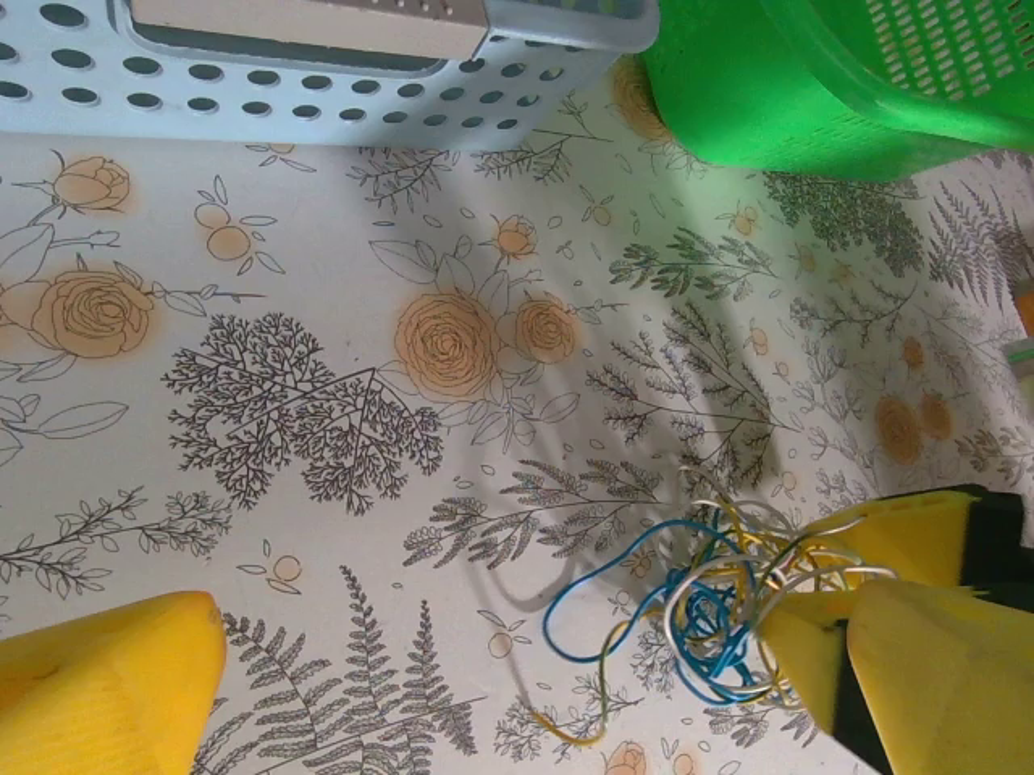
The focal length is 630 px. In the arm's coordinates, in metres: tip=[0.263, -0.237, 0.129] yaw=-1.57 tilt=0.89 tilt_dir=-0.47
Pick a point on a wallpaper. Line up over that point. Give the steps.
Wallpaper: at (364, 394)
Spot straight below the gripper: (347, 606)
Offset right in the picture: about 0.000 m
Offset up in the picture: about 0.066 m
Picture right, in the arm's axes = (cos(yaw), sin(yaw)) = (cos(-1.57), sin(-1.57)) = (0.001, -1.000)
Picture up, in the arm's axes = (-sin(yaw), cos(yaw)) = (1.000, 0.001)
Move = offset right * picture right + offset up * picture up = 0.000 * (0.001, -1.000) + 0.066 * (1.000, 0.001) = (0.066, 0.000) m
New position = tip + move = (0.263, -0.237) + (0.066, 0.000) = (0.329, -0.237) m
Distance to move = sqrt(0.066^2 + 0.000^2) = 0.066 m
Lined up already (within 0.02 m)? 0.066 >= 0.02, so no
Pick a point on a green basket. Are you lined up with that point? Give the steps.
Green basket: at (866, 89)
Spot straight below the gripper: (347, 606)
Offset right in the picture: about 0.139 m
Offset up in the picture: about 0.168 m
Picture right, in the arm's axes = (cos(yaw), sin(yaw)) = (cos(-1.57), sin(-1.57)) = (0.001, -1.000)
Picture up, in the arm's axes = (-sin(yaw), cos(yaw)) = (1.000, 0.001)
Move = offset right * picture right + offset up * picture up = 0.139 * (0.001, -1.000) + 0.168 * (1.000, 0.001) = (0.168, -0.139) m
New position = tip + move = (0.263, -0.237) + (0.168, -0.139) = (0.431, -0.376) m
Distance to move = sqrt(0.168^2 + (-0.139)^2) = 0.218 m
Lined up (within 0.02 m)? 0.218 >= 0.02, so no
